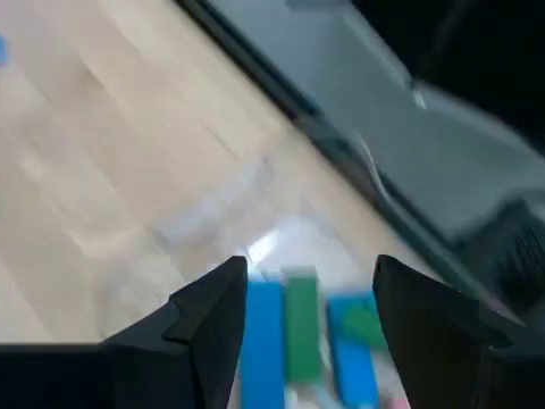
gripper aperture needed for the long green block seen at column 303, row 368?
0.023 m
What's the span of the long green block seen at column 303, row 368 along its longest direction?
0.070 m
